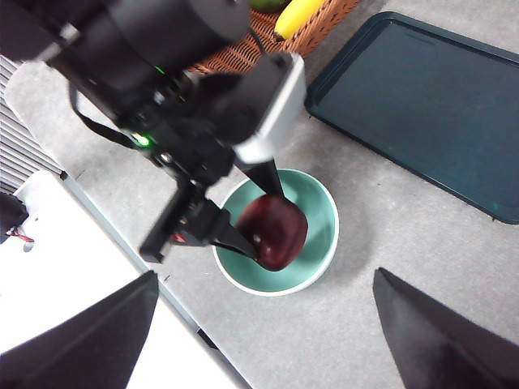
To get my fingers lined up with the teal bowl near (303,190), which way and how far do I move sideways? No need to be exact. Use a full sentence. For the fingers to line up with the teal bowl, the hand should shift 4 centimetres to the right.
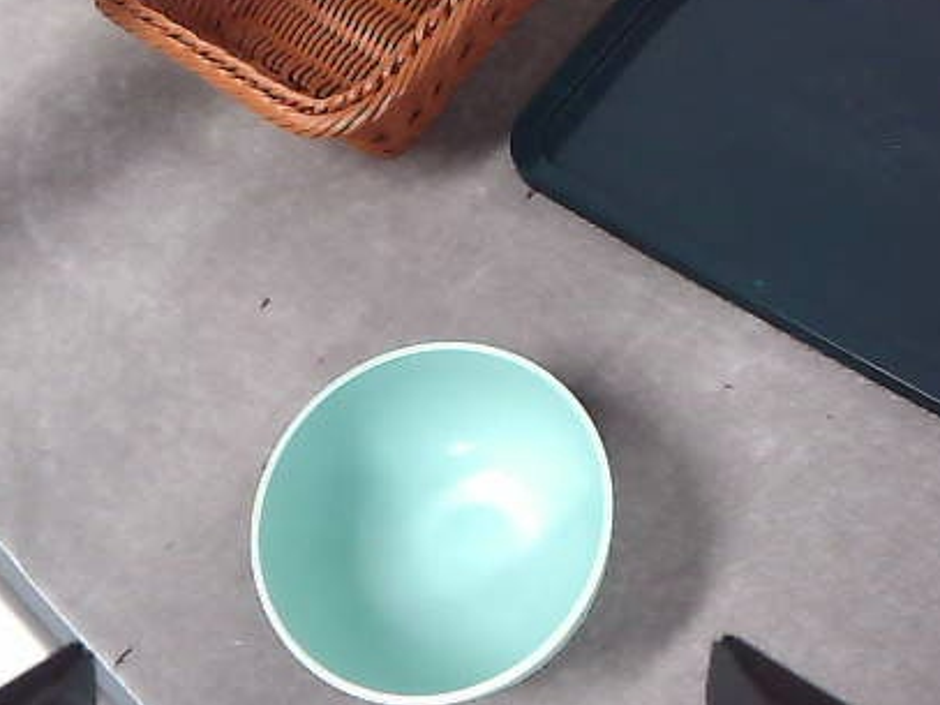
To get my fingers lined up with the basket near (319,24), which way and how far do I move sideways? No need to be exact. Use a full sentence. For the fingers to line up with the basket, the hand should shift 4 centimetres to the left.
